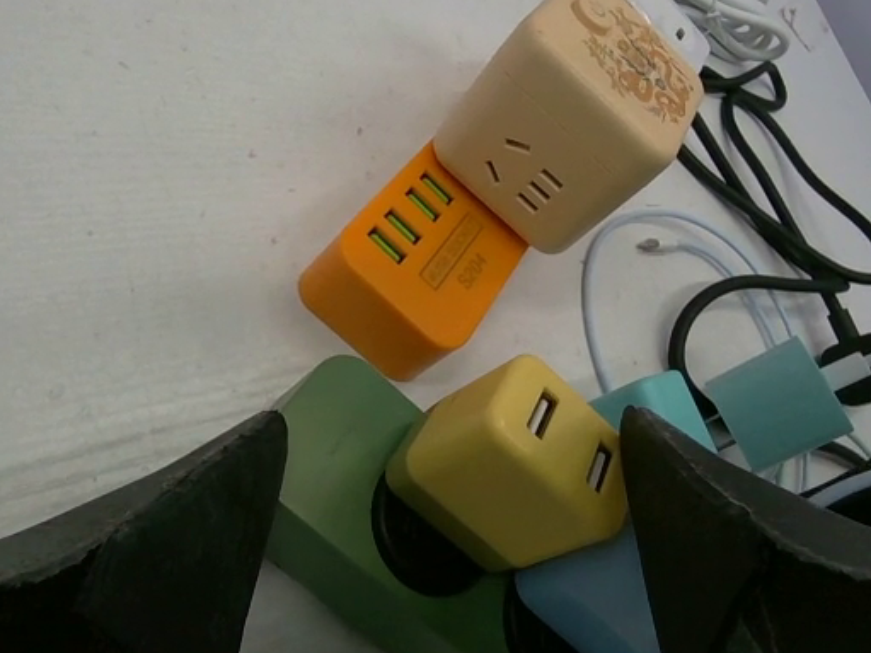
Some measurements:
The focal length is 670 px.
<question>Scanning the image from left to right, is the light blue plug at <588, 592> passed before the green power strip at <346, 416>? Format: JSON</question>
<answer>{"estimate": "no"}</answer>
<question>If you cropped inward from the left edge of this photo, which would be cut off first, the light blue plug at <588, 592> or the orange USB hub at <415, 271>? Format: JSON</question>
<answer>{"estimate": "the orange USB hub"}</answer>
